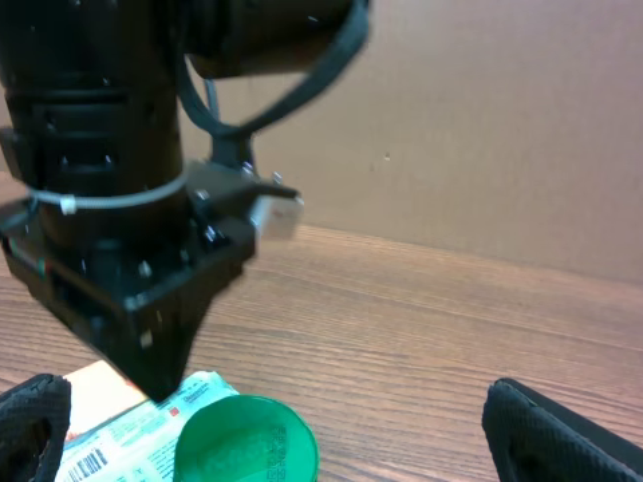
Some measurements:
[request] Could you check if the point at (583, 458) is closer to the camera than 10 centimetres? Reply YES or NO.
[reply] YES
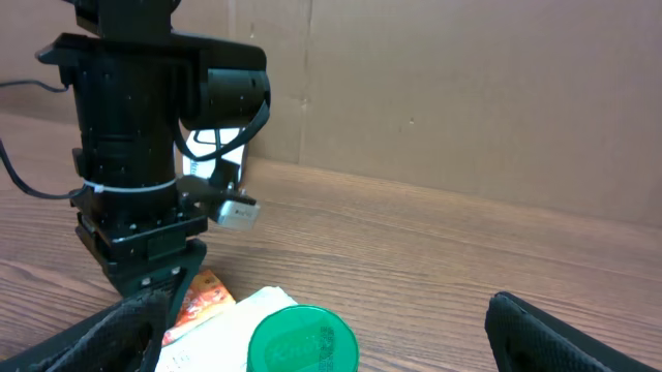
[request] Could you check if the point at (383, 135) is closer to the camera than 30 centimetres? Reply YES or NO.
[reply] NO
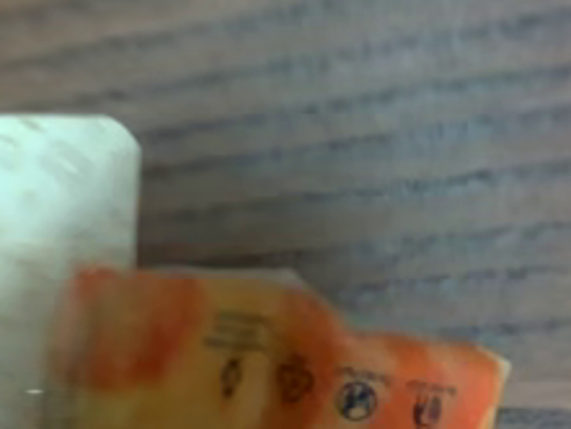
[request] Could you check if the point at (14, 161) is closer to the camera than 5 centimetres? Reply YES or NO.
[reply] NO
